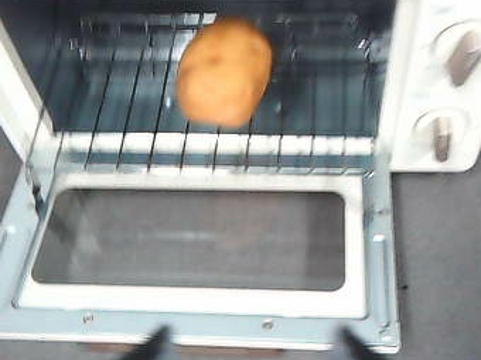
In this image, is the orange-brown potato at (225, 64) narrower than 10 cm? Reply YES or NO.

YES

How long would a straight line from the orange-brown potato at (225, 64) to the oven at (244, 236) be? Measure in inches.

5.8 in

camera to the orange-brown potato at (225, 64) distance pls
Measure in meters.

0.422 m

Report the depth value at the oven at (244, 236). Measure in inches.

20.1 in

